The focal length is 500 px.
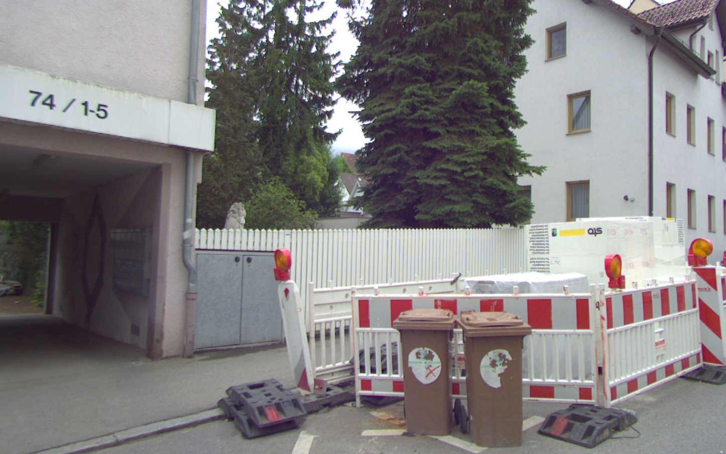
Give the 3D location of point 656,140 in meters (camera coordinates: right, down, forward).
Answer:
(9.02, -2.57, 15.17)

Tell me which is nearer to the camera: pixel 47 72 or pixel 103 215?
pixel 47 72

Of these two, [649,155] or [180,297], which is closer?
[180,297]

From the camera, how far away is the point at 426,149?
437 inches

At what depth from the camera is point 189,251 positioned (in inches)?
243

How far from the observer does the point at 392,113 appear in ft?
35.5

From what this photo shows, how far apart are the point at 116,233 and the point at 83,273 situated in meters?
3.40

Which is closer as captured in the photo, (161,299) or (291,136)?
(161,299)

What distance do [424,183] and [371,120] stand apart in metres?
1.90

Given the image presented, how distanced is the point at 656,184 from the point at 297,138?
65.0ft

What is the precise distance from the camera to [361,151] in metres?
13.2

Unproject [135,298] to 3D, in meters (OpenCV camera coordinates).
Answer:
(-3.36, 1.01, 7.40)

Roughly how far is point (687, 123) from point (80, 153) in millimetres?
18483

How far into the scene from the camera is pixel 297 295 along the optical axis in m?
7.40

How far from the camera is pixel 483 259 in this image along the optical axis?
1027 cm

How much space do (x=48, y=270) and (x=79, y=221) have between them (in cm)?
303

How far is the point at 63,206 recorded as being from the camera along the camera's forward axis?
12.7 m

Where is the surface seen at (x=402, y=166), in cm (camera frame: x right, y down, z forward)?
(90, -129, 1114)

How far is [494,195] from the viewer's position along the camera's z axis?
10.8m

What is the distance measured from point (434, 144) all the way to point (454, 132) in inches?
24.7

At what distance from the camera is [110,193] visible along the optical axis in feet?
29.1

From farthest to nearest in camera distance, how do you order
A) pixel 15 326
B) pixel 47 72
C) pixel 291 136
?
pixel 291 136 > pixel 15 326 > pixel 47 72

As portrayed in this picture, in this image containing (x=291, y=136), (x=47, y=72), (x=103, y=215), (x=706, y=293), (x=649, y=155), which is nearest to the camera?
(x=47, y=72)
